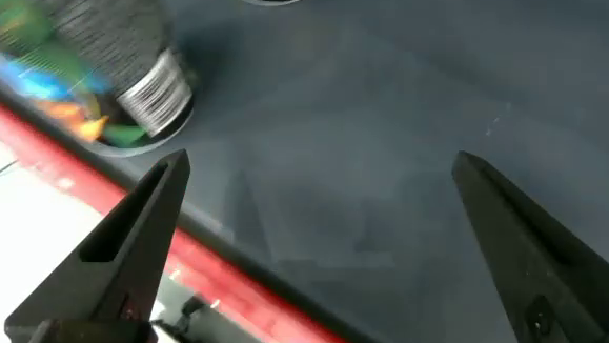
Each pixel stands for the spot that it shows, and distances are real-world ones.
How far is the spot at (272, 220) away from the spot at (346, 28)? As the crow flies, the spot at (272, 220) to the spot at (346, 28) is 12.1 centimeters.
How much more remote from the camera is the spot at (593, 213) than the spot at (515, 301)? Relative to the spot at (515, 301), the spot at (593, 213) is further back by 8.0 centimeters.
How much farther off is the spot at (346, 28) than the spot at (136, 78)? With the spot at (136, 78) set to zero depth, the spot at (346, 28) sits at 7.3 centimeters.
Which is the closer of the two, the spot at (460, 37) or the spot at (272, 220)? The nearer to the camera, of the spot at (460, 37) and the spot at (272, 220), is the spot at (272, 220).
How far from the camera would you say the spot at (114, 155) is? The spot at (114, 155) has a depth from the camera of 16.7 centimeters.
What is the true 3D distance from the spot at (136, 78) to the spot at (593, 213)? Measured in 3D, the distance from the spot at (136, 78) to the spot at (593, 213) is 21.3 centimeters.
What's the as-the-crow-flies distance from the spot at (460, 37) to the spot at (114, 155)? A string stretched from the spot at (460, 37) to the spot at (114, 155) would measure 20.2 centimeters.
